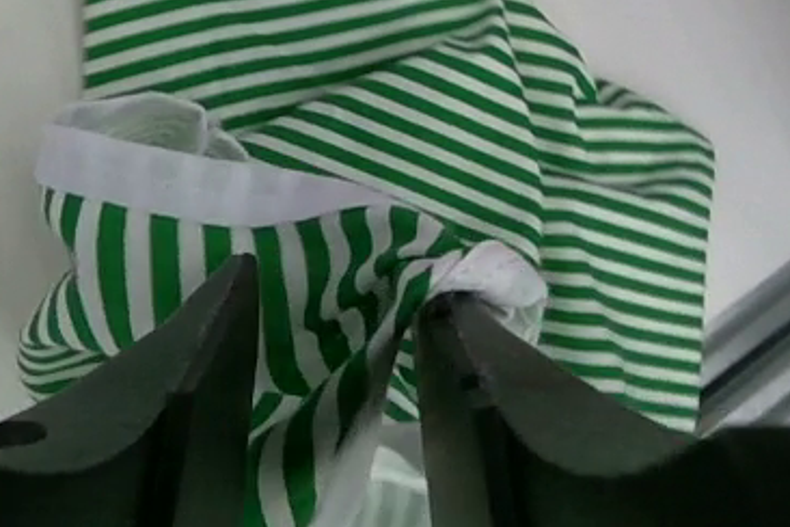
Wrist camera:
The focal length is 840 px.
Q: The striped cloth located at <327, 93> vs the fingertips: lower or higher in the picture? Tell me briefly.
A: The striped cloth located at <327, 93> is higher in the picture.
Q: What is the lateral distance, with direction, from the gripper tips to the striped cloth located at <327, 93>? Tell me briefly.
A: 0.8 centimeters left, roughly.
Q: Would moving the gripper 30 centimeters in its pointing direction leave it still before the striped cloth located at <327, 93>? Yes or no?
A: No.
